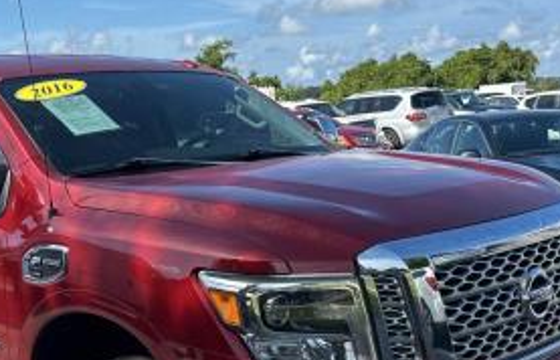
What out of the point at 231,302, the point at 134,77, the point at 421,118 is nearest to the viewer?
the point at 231,302

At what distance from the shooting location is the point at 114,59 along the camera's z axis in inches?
198

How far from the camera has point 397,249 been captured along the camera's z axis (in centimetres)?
305

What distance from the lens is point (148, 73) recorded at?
483 centimetres

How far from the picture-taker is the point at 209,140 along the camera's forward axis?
4432 millimetres

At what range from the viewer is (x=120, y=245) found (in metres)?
3.31

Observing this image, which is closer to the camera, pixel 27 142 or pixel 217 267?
pixel 217 267

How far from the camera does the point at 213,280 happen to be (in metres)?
3.03

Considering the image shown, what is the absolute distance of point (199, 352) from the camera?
9.93 feet

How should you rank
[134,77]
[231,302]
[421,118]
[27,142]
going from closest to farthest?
[231,302] < [27,142] < [134,77] < [421,118]

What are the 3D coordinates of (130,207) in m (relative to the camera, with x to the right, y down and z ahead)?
(-0.51, 0.09, 3.43)

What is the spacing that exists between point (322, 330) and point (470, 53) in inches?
2557

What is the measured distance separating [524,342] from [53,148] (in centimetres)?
191

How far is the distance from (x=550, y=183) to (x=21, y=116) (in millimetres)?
2124

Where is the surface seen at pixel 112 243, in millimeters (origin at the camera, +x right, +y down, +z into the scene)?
(-561, 212, 3343)

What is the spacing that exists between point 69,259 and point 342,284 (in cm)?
104

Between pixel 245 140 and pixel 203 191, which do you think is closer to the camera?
pixel 203 191

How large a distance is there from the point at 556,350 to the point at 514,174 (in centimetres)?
74

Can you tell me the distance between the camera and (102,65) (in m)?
4.81

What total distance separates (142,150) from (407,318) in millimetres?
1559

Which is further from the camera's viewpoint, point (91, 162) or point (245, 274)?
point (91, 162)

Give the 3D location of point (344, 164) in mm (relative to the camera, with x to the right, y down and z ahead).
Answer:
(255, -58, 4052)

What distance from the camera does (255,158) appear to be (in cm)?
428
